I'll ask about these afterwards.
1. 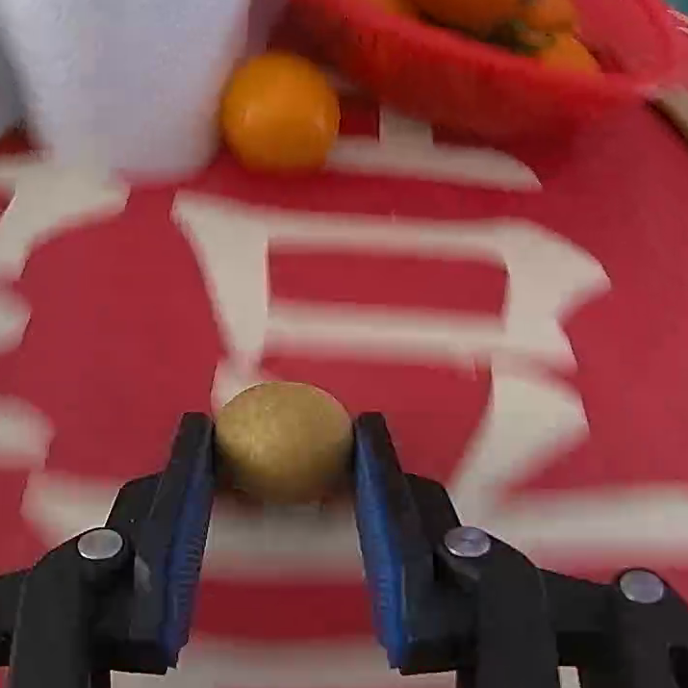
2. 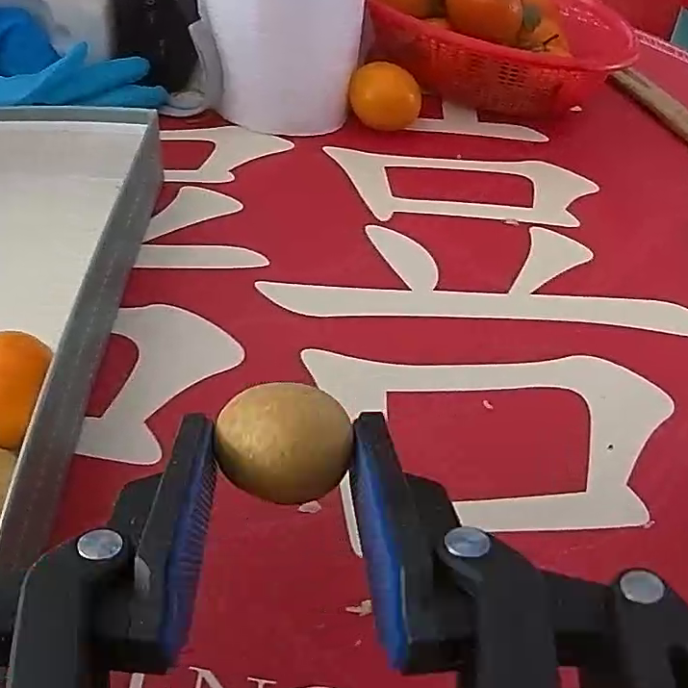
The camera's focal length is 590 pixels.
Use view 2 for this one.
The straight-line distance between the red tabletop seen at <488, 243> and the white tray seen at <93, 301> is 15 centimetres.
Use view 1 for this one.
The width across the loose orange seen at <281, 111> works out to 3 centimetres.
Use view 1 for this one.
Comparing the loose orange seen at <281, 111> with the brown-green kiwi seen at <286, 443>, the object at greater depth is the loose orange.
